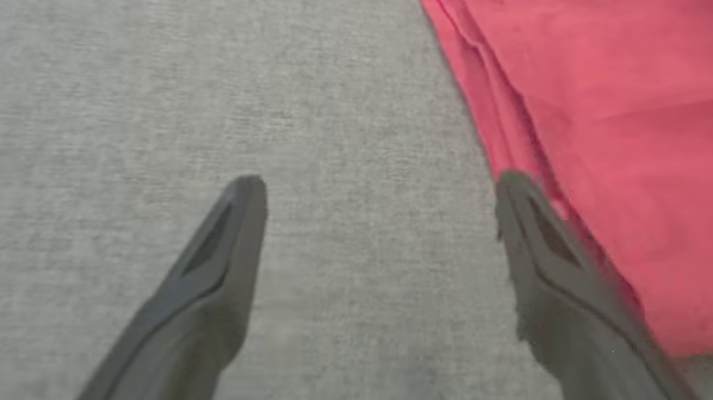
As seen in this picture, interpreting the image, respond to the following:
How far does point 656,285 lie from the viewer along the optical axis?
0.138 metres

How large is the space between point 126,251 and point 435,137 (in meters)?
0.087

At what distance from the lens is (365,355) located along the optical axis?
134 millimetres

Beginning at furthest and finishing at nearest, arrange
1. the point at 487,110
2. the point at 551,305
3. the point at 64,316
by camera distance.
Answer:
the point at 487,110 > the point at 64,316 > the point at 551,305

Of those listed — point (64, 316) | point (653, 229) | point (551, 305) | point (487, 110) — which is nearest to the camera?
point (551, 305)

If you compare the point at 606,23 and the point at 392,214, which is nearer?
the point at 392,214

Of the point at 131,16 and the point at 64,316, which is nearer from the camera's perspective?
the point at 64,316

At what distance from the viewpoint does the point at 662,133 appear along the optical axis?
0.547ft

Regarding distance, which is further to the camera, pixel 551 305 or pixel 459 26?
pixel 459 26

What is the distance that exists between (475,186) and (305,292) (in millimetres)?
56

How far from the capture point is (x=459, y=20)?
0.610ft

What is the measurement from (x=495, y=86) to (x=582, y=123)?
0.092 feet

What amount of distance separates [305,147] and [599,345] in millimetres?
102

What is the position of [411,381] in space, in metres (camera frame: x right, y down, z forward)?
(0.012, 0.040, 0.133)

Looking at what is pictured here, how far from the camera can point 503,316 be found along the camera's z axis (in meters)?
0.144

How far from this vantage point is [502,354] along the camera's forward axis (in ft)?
0.456

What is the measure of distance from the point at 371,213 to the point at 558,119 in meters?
0.064

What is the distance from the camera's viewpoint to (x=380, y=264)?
0.145m

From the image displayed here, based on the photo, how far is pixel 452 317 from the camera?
0.141 metres

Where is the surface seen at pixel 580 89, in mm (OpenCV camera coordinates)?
(69, -34, 175)

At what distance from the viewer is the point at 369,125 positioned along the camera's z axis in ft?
0.546

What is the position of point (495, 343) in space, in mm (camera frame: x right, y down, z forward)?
(33, 34, 140)

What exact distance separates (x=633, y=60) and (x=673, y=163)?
1.56 inches
